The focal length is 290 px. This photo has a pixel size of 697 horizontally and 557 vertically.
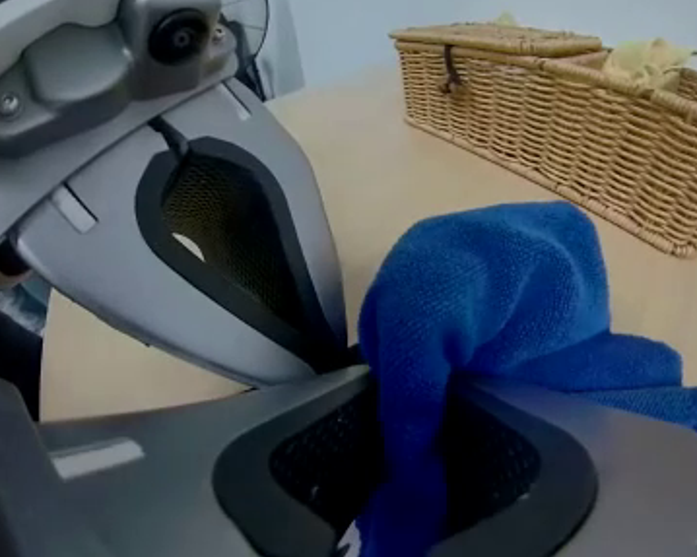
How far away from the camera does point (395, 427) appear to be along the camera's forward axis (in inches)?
3.47

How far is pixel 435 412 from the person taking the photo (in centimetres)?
8.5

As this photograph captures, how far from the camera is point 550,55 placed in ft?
0.410

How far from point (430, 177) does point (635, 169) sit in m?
0.147

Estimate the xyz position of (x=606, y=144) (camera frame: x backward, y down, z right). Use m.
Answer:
(-0.117, -0.075, 0.149)

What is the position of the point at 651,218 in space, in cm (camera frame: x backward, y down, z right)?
(-11.3, -2.8, 17.5)

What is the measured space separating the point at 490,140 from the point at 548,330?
0.180 m

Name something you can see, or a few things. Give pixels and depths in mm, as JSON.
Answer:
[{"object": "cloth", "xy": [519, 295], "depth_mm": 87}]

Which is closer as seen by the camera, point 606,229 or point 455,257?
point 455,257

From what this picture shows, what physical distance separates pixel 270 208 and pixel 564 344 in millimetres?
115

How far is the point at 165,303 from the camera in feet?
0.253

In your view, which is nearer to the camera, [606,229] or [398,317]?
[398,317]

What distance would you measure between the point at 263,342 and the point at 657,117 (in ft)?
0.667

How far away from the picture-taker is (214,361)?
0.276ft

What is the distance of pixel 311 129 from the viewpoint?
0.341 metres

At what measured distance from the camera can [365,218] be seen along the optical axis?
201 millimetres

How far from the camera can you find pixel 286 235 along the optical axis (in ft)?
0.336

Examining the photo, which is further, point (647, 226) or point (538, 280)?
point (647, 226)
